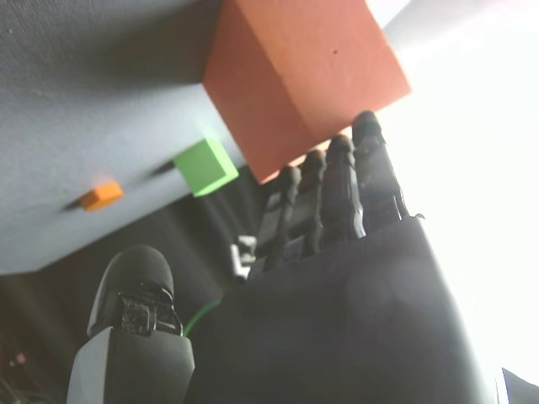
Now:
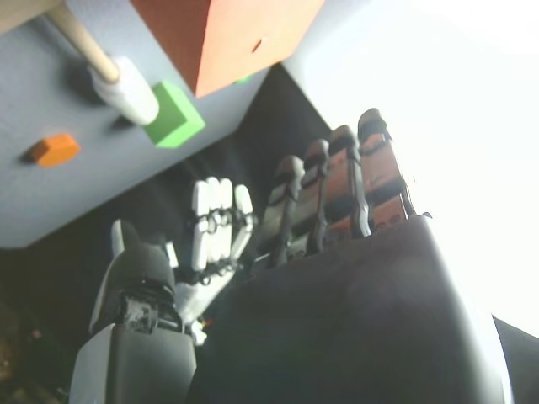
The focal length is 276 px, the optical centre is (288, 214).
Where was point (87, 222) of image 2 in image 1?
[102, 246]
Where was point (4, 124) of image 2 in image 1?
[67, 182]
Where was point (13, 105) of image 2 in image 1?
[81, 168]
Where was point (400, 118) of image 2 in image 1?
[413, 167]
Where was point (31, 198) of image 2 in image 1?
[64, 232]
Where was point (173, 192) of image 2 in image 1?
[188, 218]
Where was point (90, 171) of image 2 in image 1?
[120, 206]
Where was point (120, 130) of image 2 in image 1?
[159, 175]
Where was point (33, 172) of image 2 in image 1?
[74, 213]
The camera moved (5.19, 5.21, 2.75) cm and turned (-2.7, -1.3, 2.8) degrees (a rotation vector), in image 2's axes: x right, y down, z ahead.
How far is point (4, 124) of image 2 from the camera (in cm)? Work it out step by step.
Same point in image 1: (67, 182)
Lens distortion: too large to triangulate
Depth by eye ≈ 26.2 cm
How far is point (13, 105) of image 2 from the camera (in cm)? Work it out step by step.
Same point in image 1: (81, 168)
Lens distortion: too large to triangulate
Depth by eye ≈ 24.9 cm
